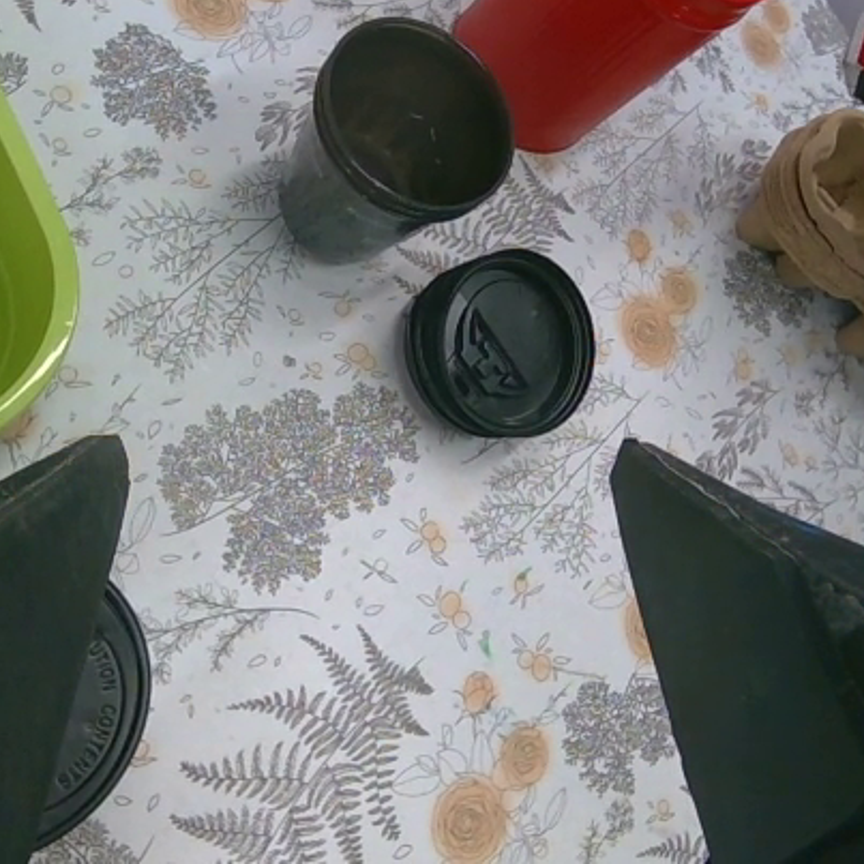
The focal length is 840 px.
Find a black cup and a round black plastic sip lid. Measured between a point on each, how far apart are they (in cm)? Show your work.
Black cup: at (406, 140), depth ≈ 41.4 cm
Round black plastic sip lid: at (97, 747), depth ≈ 24.6 cm
Gap across the image ≈ 24.2 cm
Depth gap = 41.4 - 24.6 = 16.8 cm
Straight-line distance = sqrt(gap across the image^2 + depth gap^2) = sqrt(24.2^2 + 16.8^2) = 29.5 cm
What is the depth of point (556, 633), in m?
0.435
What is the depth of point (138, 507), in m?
0.364
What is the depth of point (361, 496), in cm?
40.9
